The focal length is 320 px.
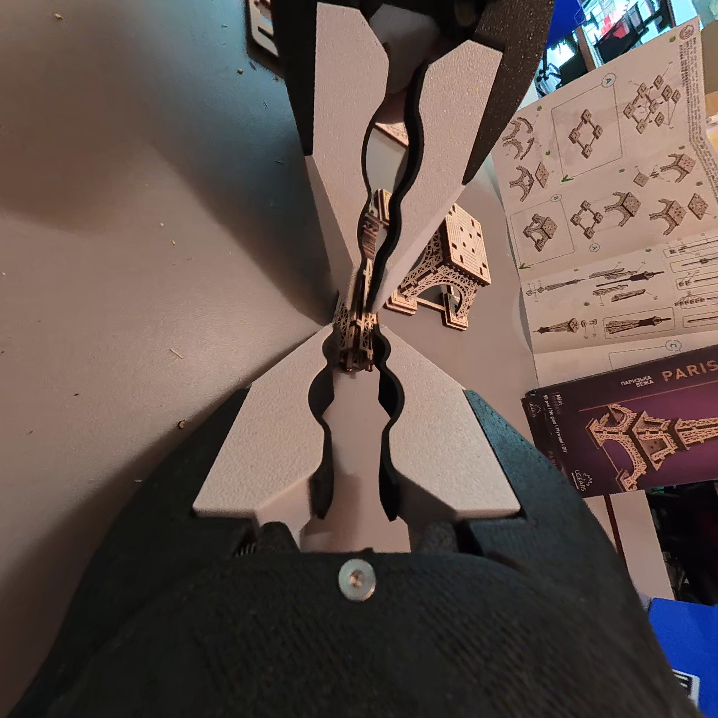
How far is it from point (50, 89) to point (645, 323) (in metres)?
0.398

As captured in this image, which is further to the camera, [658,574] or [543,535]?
[658,574]

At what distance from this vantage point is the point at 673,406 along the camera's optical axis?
252 millimetres

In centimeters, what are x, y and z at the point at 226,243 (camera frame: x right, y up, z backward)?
(-5.7, 5.0, -13.7)

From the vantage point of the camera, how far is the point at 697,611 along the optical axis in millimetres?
338

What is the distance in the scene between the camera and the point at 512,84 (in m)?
0.114

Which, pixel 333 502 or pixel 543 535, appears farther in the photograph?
pixel 333 502

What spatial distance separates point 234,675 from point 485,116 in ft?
0.532

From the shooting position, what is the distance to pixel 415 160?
12.4cm

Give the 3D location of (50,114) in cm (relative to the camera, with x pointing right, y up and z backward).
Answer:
(-10.4, 8.2, -10.6)

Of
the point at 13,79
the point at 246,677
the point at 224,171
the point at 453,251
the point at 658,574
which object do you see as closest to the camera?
the point at 246,677

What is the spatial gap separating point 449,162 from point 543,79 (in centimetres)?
524.0

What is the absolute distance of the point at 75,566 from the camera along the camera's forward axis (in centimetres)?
8.7

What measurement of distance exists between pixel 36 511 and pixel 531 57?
0.680 ft

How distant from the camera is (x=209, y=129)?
0.145 meters

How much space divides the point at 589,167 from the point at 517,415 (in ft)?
0.854

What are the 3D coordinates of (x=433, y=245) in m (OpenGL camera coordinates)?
(0.045, 0.069, -0.194)

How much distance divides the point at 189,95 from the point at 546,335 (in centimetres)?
32.2

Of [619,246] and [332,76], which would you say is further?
[619,246]

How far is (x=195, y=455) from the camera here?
0.074 meters

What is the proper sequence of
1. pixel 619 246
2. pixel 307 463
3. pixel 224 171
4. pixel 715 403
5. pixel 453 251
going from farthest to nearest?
pixel 619 246 → pixel 715 403 → pixel 453 251 → pixel 224 171 → pixel 307 463

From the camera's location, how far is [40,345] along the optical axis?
92 mm

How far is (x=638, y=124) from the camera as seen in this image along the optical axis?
29.4cm
